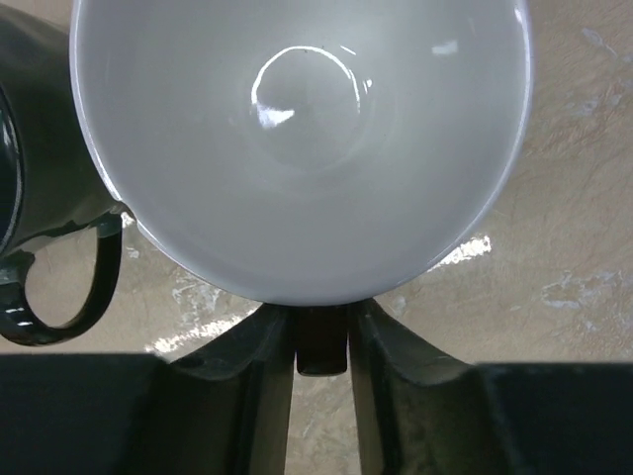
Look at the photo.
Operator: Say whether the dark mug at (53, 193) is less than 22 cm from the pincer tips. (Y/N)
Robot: Y
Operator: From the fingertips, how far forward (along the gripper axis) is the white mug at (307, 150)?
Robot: About 1.0 in, forward only.
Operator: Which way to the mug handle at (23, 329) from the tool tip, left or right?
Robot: Left, I think.
